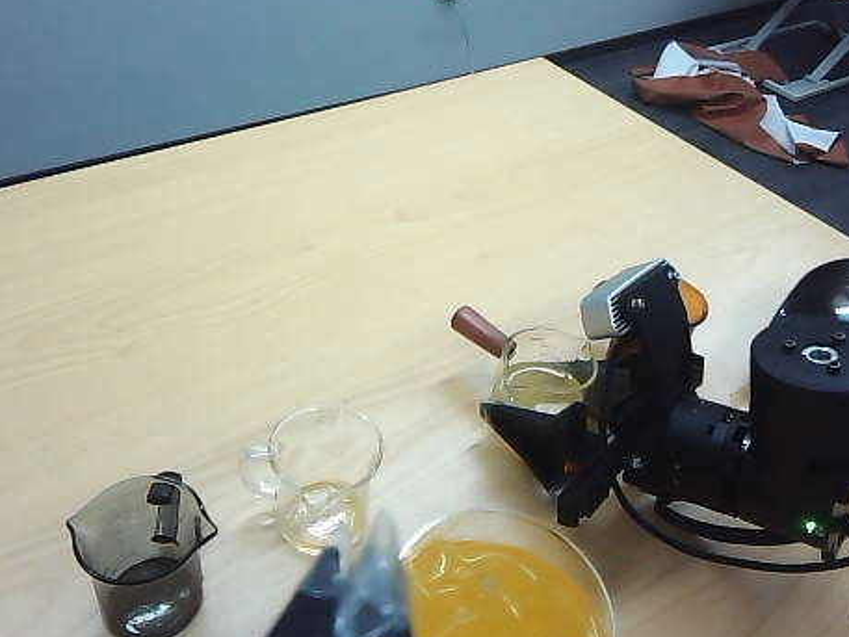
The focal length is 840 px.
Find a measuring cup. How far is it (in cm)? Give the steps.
Position in the image: (140, 532)
Edge pixels: (121, 483), (182, 627)
Span in the image = sqrt((182 - 121)^2 + (627 - 483)^2) = 156 px
Real span: about 7.7 cm
Distance = focal length * real span / span in the image = 840 * 7.7 / 156 = 41.5 cm
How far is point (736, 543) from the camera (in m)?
0.470
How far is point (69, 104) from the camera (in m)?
1.912
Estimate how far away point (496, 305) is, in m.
0.648
